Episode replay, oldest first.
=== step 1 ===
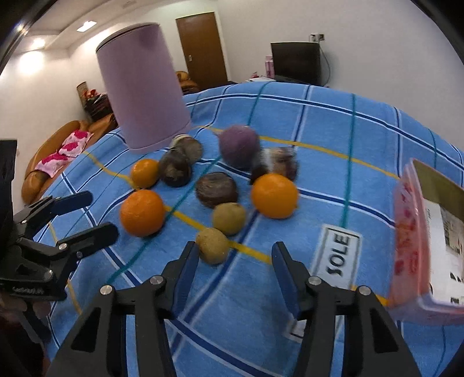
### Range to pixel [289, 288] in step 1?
3.0 inches

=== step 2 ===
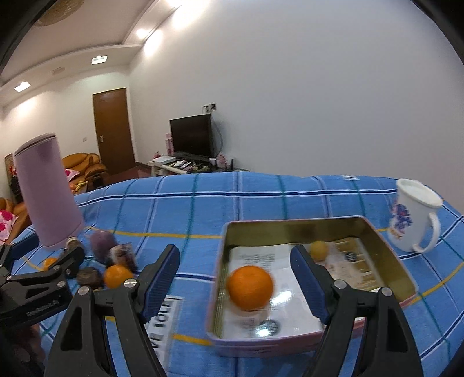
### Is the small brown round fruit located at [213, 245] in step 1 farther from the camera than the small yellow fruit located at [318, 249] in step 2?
no

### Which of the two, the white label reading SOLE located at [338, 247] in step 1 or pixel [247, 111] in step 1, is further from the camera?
pixel [247, 111] in step 1

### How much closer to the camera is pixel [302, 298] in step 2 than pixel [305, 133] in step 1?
2.3 inches

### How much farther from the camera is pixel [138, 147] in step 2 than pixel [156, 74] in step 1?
134.9 inches

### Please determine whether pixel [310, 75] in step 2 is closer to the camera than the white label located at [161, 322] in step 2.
no

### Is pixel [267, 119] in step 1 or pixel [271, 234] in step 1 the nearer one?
pixel [271, 234] in step 1

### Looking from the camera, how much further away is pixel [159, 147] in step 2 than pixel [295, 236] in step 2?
100.2 inches

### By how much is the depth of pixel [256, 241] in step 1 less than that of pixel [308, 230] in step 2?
3.4 inches

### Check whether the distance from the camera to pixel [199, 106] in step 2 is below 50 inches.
no

